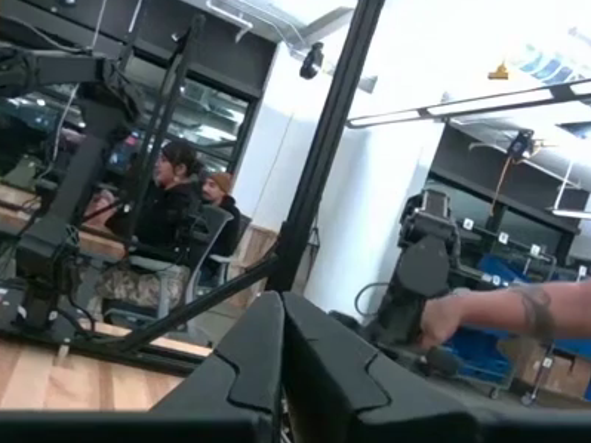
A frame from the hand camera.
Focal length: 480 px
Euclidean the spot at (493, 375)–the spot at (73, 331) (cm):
524.6
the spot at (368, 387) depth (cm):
6.5
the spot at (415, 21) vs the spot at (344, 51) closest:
spot at (344, 51)
